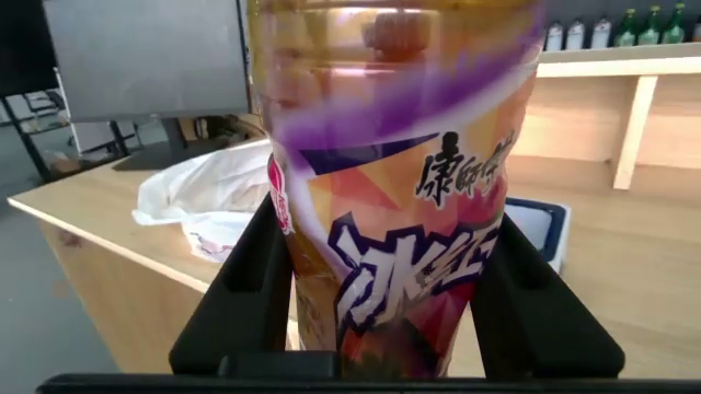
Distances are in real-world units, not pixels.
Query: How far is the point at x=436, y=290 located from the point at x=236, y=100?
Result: 78.6 centimetres
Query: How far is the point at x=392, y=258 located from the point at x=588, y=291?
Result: 34.7 centimetres
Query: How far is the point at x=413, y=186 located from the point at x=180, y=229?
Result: 55.6 centimetres
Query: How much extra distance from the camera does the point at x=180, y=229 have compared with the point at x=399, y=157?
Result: 48.4 centimetres
